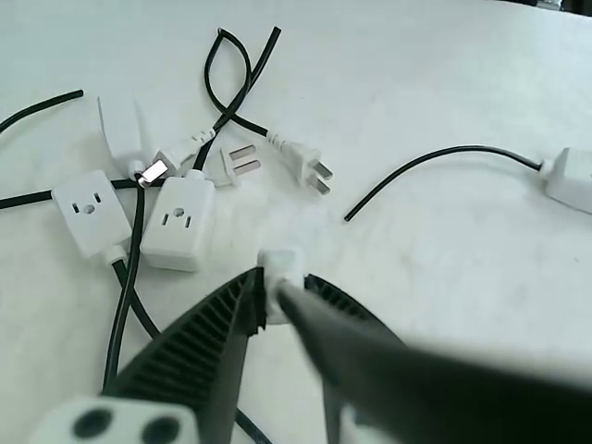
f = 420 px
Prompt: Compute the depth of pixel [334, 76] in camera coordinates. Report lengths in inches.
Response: Around 11.8 inches

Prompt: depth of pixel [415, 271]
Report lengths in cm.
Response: Around 22.3 centimetres

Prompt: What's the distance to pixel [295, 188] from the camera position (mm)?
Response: Around 253 millimetres

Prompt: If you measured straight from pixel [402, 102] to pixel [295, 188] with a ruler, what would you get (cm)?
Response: Around 10.1 centimetres

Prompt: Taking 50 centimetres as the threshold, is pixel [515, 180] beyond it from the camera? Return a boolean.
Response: False

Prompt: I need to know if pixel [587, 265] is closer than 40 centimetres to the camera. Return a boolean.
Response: True

